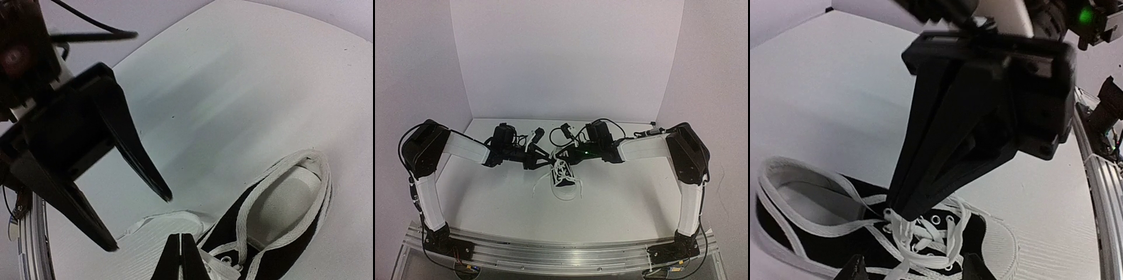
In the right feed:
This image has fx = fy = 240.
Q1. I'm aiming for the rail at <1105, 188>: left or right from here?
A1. right

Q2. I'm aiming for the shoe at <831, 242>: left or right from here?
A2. left

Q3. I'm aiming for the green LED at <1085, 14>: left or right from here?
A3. right

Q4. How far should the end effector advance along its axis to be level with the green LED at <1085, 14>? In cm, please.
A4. 11.2 cm

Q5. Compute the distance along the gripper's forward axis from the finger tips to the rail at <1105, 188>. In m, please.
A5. 0.213 m

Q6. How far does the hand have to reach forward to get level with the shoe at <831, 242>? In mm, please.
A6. 42 mm

